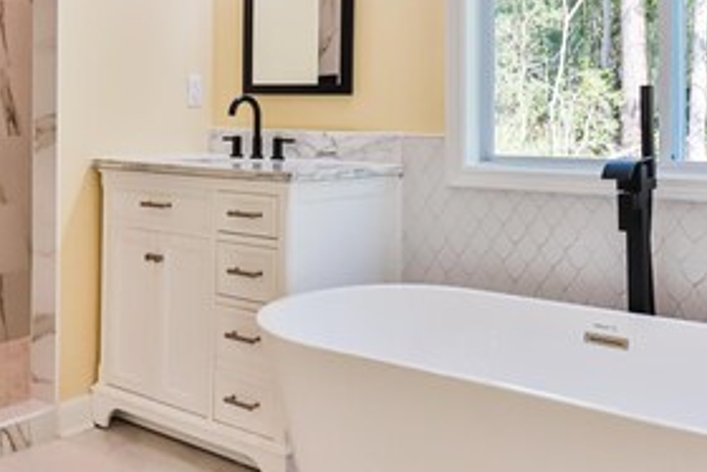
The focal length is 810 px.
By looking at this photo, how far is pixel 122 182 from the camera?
291 centimetres

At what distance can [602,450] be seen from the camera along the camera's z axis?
1.55 metres

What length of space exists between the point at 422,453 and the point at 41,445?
64.4 inches

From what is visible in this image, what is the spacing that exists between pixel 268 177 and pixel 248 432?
0.80 meters

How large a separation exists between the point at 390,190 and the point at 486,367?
2.42 ft

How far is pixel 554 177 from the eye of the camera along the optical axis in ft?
8.17

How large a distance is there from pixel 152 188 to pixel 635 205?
1.59 meters

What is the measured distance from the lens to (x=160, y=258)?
2814 millimetres

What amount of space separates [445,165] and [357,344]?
698 mm

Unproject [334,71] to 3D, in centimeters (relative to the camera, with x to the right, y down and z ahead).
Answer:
(-7, -62, 297)

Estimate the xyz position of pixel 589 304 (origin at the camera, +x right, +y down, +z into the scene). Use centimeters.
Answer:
(71, 20, 249)

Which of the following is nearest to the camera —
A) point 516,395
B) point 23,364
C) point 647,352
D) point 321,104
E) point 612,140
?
point 516,395

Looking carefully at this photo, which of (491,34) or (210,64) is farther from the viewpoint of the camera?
(210,64)

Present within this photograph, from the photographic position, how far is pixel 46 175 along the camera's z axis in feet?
9.44

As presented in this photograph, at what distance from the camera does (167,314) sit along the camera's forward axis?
2799mm

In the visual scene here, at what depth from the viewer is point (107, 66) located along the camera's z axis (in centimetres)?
297

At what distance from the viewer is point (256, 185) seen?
2.52 metres

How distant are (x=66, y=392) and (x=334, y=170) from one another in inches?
50.4

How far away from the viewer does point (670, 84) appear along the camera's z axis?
7.67 feet

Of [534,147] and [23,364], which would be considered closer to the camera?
[534,147]

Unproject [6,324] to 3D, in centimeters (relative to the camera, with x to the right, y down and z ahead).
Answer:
(-166, 41, 393)

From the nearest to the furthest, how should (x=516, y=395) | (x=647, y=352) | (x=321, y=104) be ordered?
(x=516, y=395)
(x=647, y=352)
(x=321, y=104)
